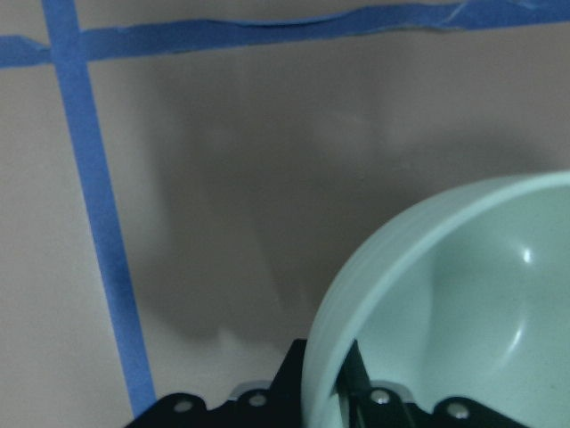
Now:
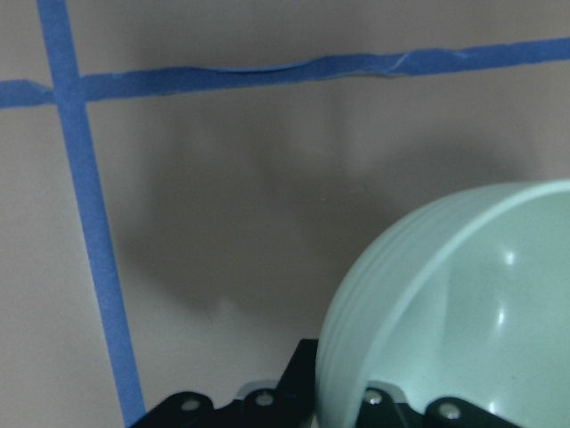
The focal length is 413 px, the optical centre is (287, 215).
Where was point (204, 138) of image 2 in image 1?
[224, 105]
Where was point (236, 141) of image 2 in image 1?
[261, 108]
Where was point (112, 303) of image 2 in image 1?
[121, 294]
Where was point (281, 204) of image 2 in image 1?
[313, 183]
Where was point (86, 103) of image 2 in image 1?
[88, 63]
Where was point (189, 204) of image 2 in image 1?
[206, 182]
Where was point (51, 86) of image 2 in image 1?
[47, 43]
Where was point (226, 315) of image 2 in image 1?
[249, 309]
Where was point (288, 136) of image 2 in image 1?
[321, 103]
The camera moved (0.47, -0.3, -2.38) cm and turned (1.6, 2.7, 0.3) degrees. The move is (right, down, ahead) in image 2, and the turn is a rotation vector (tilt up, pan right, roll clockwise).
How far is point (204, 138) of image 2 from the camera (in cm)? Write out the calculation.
Match in image 1: (224, 105)
Lens distortion: small
Corrected for the turn = (224, 105) rotated by (-1.6, -2.7, -0.3) degrees = (204, 117)
Shift in y = 117 - 138 = -21 px
Pixels from centre = 117 - 215 = -98 px
Depth = (focal length * move down - pixels from centre * move ahead) / shift = (413 * (-0.3) - (-98) * (-2.38)) / (-21) = (-123.9 - 233.24) / (-21) = -357.14 / (-21) = 17.0 cm
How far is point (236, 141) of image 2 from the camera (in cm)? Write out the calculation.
Match in image 1: (261, 108)
Lens distortion: small
Corrected for the turn = (261, 108) rotated by (-1.6, -2.7, -0.3) degrees = (241, 120)
Shift in y = 120 - 141 = -21 px
Pixels from centre = 120 - 215 = -95 px
Depth = (focal length * move down - pixels from centre * move ahead) / shift = (413 * (-0.3) - (-95) * (-2.38)) / (-21) = (-123.9 - 226.1) / (-21) = -350 / (-21) = 16.7 cm
